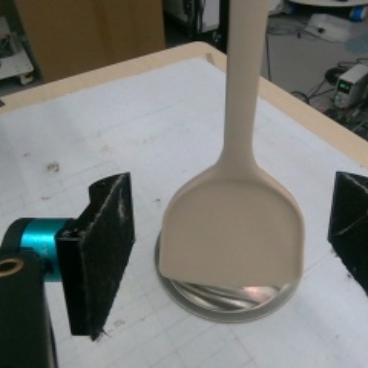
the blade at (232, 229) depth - 208 mm
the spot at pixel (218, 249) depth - 217 mm
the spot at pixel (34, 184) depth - 423 mm
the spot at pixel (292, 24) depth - 2416 mm
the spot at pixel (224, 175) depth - 189 mm
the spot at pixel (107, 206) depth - 84 mm
